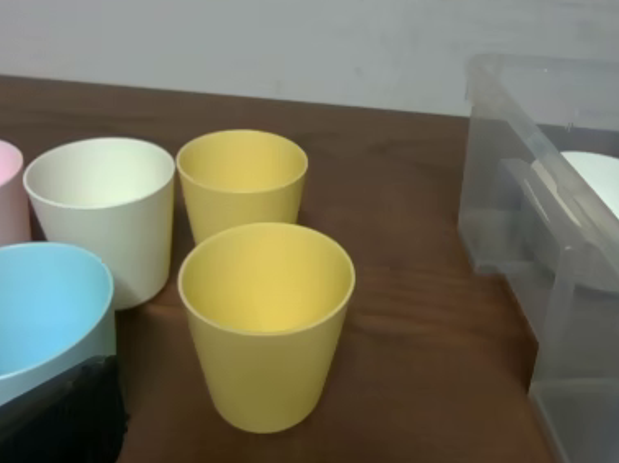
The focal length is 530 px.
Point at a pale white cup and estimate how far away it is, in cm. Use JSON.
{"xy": [99, 180], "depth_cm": 32.5}
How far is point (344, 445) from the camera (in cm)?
26.0
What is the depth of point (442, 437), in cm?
27.0
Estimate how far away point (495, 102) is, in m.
0.307
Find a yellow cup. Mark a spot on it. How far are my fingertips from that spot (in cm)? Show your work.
Where the fingertips would meet: at (361, 380), depth ≈ 9.5 cm
Yellow cup: at (267, 275), depth ≈ 27.3 cm
Forward = object depth - fingertip depth = 27.3 - 9.5 = 17.8 cm
Right of the fingertips ≈ -5.0 cm
Down from the fingertips ≈ 0.9 cm
Total distance = sqrt(forward^2 + right^2 + down^2) = sqrt(17.8^2 + (-5.0)^2 + 0.9^2) = 18.5 cm
